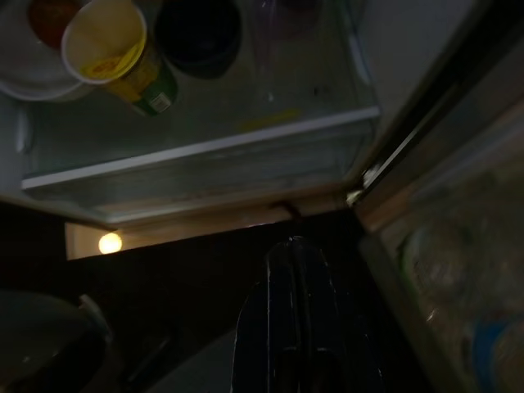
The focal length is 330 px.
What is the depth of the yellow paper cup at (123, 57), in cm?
33.8
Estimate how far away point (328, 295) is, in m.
0.078
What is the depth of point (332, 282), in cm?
8.2
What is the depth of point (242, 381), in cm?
6.4
